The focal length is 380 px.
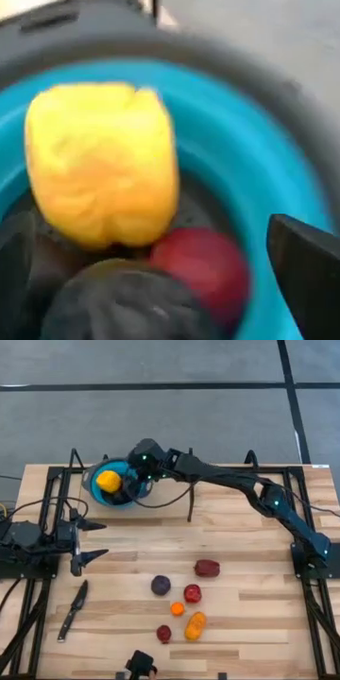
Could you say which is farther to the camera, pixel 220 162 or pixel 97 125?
pixel 220 162

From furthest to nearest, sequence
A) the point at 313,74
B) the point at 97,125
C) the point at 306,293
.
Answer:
1. the point at 313,74
2. the point at 97,125
3. the point at 306,293

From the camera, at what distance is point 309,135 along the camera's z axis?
0.176 meters

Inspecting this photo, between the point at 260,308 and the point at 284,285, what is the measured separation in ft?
0.154

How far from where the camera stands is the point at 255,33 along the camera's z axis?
1.579m

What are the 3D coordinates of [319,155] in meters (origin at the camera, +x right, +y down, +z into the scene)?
(0.062, -0.006, 0.171)

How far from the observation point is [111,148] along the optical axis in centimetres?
14.9

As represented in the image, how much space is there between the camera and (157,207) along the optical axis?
158mm

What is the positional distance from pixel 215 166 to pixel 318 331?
10.3 centimetres

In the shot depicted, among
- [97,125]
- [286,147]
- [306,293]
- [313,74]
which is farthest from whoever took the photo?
[313,74]

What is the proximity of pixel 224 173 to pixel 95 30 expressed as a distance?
0.095m

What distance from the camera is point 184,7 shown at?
1666 mm

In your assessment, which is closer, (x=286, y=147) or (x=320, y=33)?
(x=286, y=147)

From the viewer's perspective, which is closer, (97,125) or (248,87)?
(97,125)

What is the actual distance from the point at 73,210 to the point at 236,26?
1598 millimetres

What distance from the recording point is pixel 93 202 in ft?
0.499

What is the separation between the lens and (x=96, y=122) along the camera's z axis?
5.88 inches

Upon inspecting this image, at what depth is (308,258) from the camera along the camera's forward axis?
3.62 inches

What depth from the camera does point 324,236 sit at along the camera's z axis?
9.4cm

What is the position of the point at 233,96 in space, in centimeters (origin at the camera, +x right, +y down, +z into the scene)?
(2.8, -3.4, 18.4)

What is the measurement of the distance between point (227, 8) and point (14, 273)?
1.746 metres

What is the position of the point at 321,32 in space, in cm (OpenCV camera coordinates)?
(58.5, -54.0, 158.5)

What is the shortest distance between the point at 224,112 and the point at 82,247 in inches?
3.46
